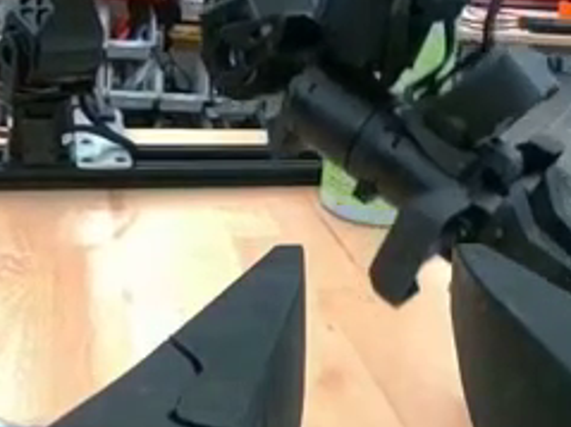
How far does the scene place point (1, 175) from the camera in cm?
69.1

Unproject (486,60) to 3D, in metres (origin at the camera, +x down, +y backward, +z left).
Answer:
(-0.077, -0.382, -0.101)

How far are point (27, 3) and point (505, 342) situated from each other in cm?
63.3

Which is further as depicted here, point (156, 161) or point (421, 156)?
point (156, 161)

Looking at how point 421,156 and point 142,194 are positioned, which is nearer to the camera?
point 421,156

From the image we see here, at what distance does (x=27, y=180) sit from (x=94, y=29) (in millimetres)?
149

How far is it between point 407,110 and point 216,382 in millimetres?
365

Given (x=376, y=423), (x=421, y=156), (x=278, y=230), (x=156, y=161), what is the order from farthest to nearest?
1. (x=156, y=161)
2. (x=278, y=230)
3. (x=376, y=423)
4. (x=421, y=156)

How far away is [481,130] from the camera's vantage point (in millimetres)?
394

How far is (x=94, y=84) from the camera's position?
0.711 meters

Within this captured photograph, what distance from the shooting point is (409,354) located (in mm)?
512

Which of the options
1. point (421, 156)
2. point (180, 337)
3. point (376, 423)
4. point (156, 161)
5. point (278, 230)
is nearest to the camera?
point (180, 337)

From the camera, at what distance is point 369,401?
0.463m

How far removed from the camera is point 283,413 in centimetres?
8.1

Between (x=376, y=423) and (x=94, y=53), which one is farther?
(x=94, y=53)

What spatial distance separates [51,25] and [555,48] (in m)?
2.200

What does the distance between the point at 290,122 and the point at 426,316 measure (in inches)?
7.56

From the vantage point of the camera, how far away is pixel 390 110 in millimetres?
420

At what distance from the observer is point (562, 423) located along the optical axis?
2.84 inches

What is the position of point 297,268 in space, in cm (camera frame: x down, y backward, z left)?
(0.7, -9.7, -0.2)

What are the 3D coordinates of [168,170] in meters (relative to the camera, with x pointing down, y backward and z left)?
(-0.042, -0.736, 0.111)

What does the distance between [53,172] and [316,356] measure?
0.332 m

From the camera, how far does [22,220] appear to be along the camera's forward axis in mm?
645
